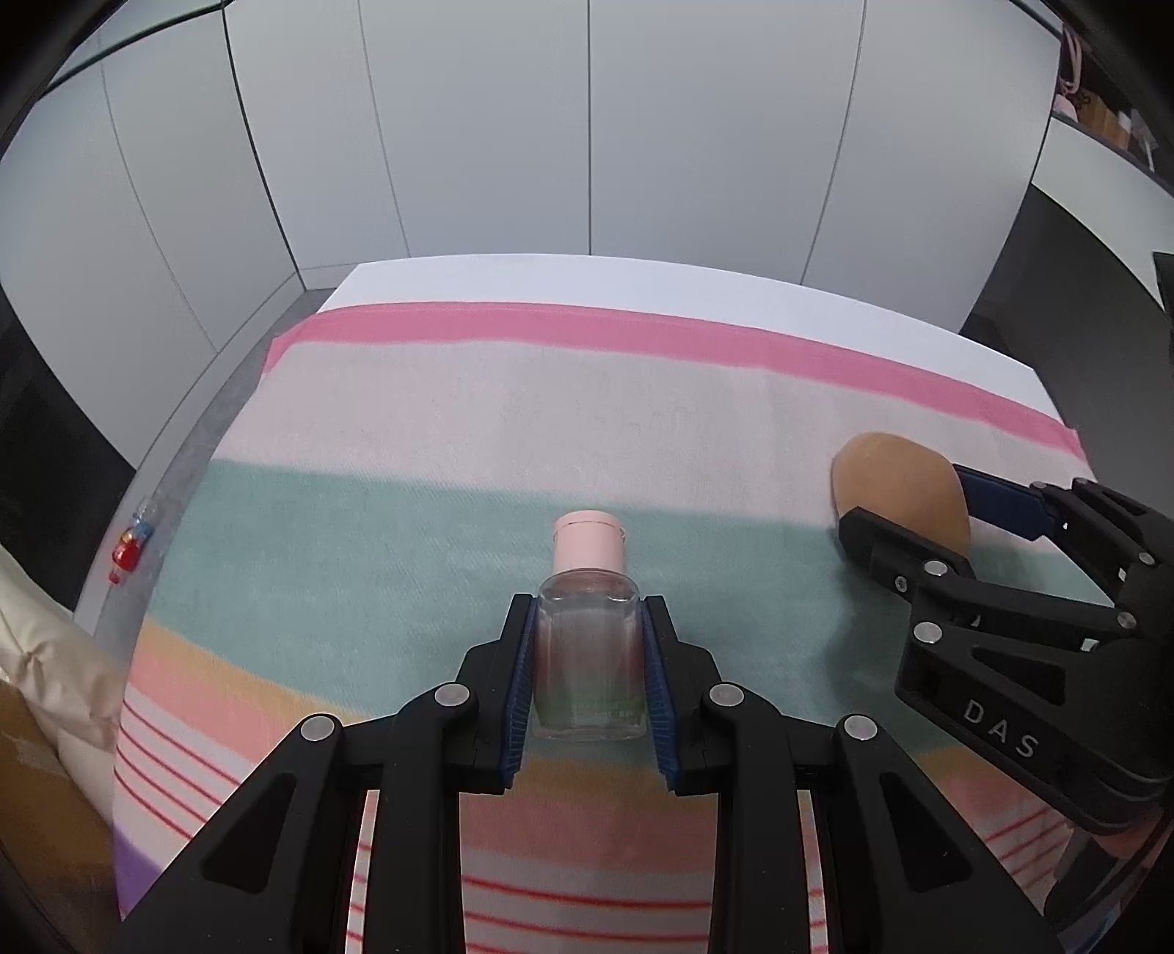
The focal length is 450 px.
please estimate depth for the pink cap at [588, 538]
12.1 cm

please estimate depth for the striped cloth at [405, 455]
16.6 cm

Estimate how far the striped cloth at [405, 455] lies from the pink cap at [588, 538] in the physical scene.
8.9 cm

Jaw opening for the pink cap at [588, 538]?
1.9 cm

